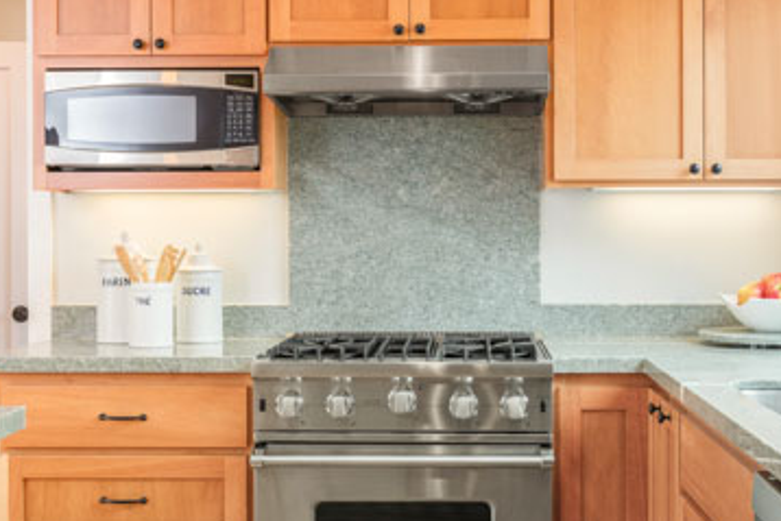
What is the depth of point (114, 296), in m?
3.227
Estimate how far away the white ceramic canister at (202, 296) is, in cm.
321.5
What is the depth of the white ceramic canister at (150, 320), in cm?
315.0
